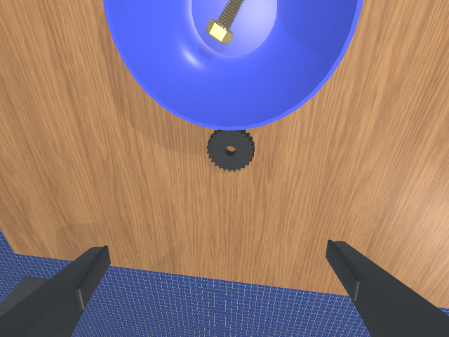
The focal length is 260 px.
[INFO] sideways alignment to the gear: right: 1.4 cm
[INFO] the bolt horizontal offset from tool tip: right: 0.6 cm
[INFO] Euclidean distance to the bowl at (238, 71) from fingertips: 16.4 cm
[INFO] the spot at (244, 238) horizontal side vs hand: right
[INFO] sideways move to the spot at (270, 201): right: 6.1 cm
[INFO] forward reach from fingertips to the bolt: 12.5 cm
